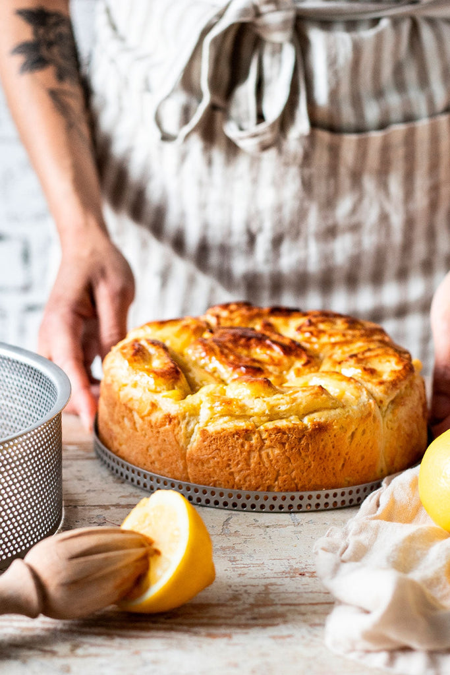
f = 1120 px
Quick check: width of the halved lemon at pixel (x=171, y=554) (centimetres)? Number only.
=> 5.9
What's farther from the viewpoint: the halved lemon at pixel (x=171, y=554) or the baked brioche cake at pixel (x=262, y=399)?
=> baked brioche cake
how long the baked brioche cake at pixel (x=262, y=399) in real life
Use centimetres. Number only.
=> 19.8
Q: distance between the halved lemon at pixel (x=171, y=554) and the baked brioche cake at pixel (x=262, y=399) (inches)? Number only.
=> 5.7
